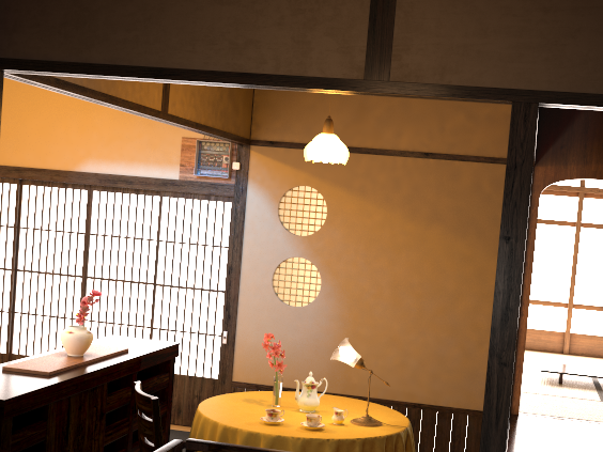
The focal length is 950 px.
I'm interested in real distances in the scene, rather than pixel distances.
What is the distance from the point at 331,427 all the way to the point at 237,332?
8.85 feet

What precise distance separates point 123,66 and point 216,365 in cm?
619

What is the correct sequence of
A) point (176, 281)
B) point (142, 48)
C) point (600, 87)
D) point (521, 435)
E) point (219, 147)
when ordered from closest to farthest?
1. point (600, 87)
2. point (142, 48)
3. point (521, 435)
4. point (219, 147)
5. point (176, 281)

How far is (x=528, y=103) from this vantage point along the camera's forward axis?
12.1 feet

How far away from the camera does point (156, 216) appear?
33.8 ft

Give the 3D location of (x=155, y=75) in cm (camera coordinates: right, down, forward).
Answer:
(-61, -63, 407)

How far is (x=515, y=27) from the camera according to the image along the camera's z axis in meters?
3.72

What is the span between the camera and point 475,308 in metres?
7.58

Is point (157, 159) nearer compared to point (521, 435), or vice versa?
point (521, 435)

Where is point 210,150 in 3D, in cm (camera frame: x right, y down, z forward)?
(-77, -64, 809)

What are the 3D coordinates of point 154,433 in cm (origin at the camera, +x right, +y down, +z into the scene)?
(-73, 103, 470)

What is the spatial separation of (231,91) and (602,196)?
5.79 meters

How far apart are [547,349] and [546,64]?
839 cm

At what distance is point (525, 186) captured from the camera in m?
3.70

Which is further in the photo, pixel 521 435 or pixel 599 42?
pixel 521 435

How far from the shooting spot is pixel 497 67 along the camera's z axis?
12.3 feet

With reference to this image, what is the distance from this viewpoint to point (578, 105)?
366cm

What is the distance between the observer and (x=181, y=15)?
13.3 ft

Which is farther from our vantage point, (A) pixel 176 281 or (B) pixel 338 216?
(A) pixel 176 281

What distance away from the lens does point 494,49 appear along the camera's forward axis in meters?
3.74

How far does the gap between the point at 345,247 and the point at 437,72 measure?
4.12 metres

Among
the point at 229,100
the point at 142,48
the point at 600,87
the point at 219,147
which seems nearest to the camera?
the point at 600,87

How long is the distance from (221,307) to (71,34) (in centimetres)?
598
